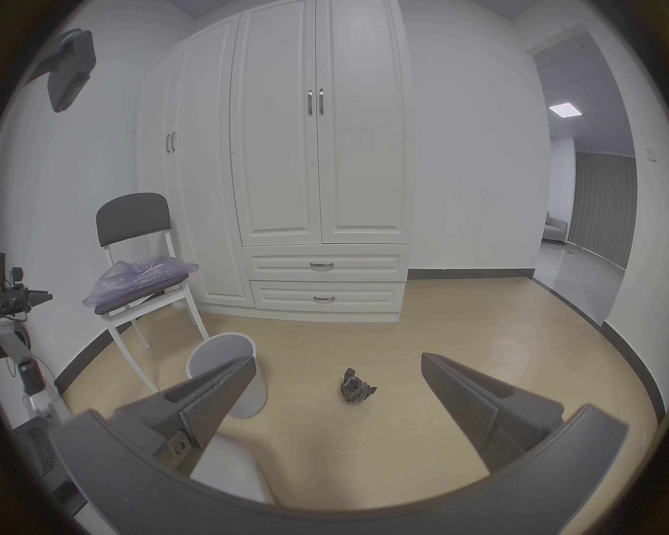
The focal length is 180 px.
real distance pixel (296, 191) to pixel (375, 425) ... 0.92 m.
pixel (375, 425) observed depth ... 0.46 m.
lens-to-pixel (399, 154) distance ... 0.62 m.
pixel (296, 191) vs pixel (473, 139) farther ... Pixel (473, 139).
pixel (277, 297) range from camera ... 0.93 m.
sensor-to-pixel (187, 142) distance ... 0.63 m.
